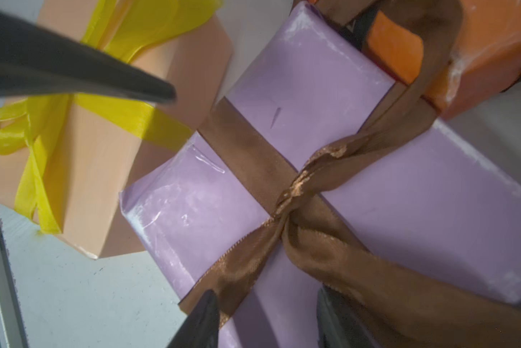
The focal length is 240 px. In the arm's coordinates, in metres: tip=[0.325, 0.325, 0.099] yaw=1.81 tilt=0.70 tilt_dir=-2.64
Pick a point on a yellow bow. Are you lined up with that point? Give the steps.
Yellow bow: at (27, 123)
Going straight down, the gripper lands at: (252, 292)
Offset right in the image ≈ -0.145 m
Offset up in the image ≈ 0.083 m
Image right, in the arm's axes = (cos(yaw), sin(yaw)) = (cos(1.81), sin(1.81)) = (-0.237, 0.972)
Image up, in the arm's axes = (-sin(yaw), cos(yaw)) = (-0.972, -0.237)
Move = offset right * image right + offset up * image up = -0.145 * (-0.237, 0.972) + 0.083 * (-0.972, -0.237) = (-0.046, -0.161) m
New position = tip + move = (0.325, 0.325) + (-0.046, -0.161) = (0.279, 0.164) m
Distance to move = sqrt((-0.046)^2 + (-0.161)^2) = 0.167 m
Lined up (within 0.02 m)? 0.167 >= 0.02, so no
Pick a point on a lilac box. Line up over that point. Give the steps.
Lilac box: at (481, 238)
Going straight down, the gripper lands at: (252, 292)
Offset right in the image ≈ 0.090 m
Offset up in the image ≈ 0.023 m
Image right, in the arm's axes = (cos(yaw), sin(yaw)) = (cos(1.81), sin(1.81)) = (-0.237, 0.972)
Image up, in the arm's axes = (-sin(yaw), cos(yaw)) = (-0.972, -0.237)
Move = offset right * image right + offset up * image up = 0.090 * (-0.237, 0.972) + 0.023 * (-0.972, -0.237) = (-0.044, 0.082) m
New position = tip + move = (0.325, 0.325) + (-0.044, 0.082) = (0.281, 0.407) m
Distance to move = sqrt((-0.044)^2 + 0.082^2) = 0.093 m
Already lined up (within 0.02 m)? 0.093 >= 0.02, so no
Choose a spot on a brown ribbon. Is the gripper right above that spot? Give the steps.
Brown ribbon: at (423, 338)
Going straight down, the gripper lands at: (252, 292)
Offset right in the image ≈ 0.064 m
Offset up in the image ≈ -0.011 m
Image right, in the arm's axes = (cos(yaw), sin(yaw)) = (cos(1.81), sin(1.81)) = (-0.237, 0.972)
Image up, in the arm's axes = (-sin(yaw), cos(yaw)) = (-0.972, -0.237)
Move = offset right * image right + offset up * image up = 0.064 * (-0.237, 0.972) + (-0.011) * (-0.972, -0.237) = (-0.004, 0.065) m
New position = tip + move = (0.325, 0.325) + (-0.004, 0.065) = (0.321, 0.390) m
Distance to move = sqrt((-0.004)^2 + 0.065^2) = 0.065 m
Lined up (within 0.02 m)? 0.065 >= 0.02, so no
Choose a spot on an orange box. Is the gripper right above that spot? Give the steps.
Orange box: at (111, 158)
Going straight down, the gripper lands at: (252, 292)
Offset right in the image ≈ -0.092 m
Offset up in the image ≈ 0.063 m
Image right, in the arm's axes = (cos(yaw), sin(yaw)) = (cos(1.81), sin(1.81)) = (-0.237, 0.972)
Image up, in the arm's axes = (-sin(yaw), cos(yaw)) = (-0.972, -0.237)
Move = offset right * image right + offset up * image up = -0.092 * (-0.237, 0.972) + 0.063 * (-0.972, -0.237) = (-0.039, -0.104) m
New position = tip + move = (0.325, 0.325) + (-0.039, -0.104) = (0.286, 0.221) m
Distance to move = sqrt((-0.039)^2 + (-0.104)^2) = 0.111 m
Lined up (within 0.02 m)? 0.111 >= 0.02, so no
